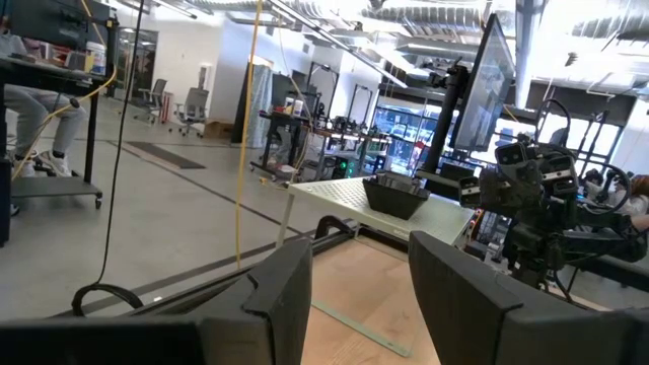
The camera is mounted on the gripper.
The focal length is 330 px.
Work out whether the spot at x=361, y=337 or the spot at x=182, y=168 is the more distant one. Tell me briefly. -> The spot at x=182, y=168 is the more distant one.
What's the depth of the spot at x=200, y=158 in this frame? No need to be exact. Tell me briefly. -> It's about 5.0 m away.
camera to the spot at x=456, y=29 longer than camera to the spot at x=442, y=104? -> yes
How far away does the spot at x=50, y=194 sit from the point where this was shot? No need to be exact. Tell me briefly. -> Maybe 2.3 m.
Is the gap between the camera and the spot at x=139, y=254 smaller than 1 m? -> no
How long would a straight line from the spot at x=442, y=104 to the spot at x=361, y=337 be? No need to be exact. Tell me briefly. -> I'd say 1.0 m.
